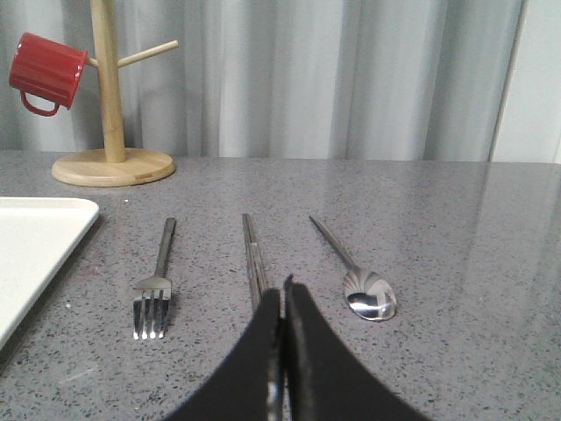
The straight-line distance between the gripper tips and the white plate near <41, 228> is 0.358 metres.
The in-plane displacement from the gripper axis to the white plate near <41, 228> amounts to 0.222 metres to the left and 0.093 metres down.
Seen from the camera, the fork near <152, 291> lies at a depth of 0.295 metres.
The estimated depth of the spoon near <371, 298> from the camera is 0.303 metres.
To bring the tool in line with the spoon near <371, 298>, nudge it right.
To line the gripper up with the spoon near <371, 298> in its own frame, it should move 0.061 metres to the right and 0.100 metres down.
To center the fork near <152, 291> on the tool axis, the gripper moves 0.089 metres to the left and 0.091 metres down.
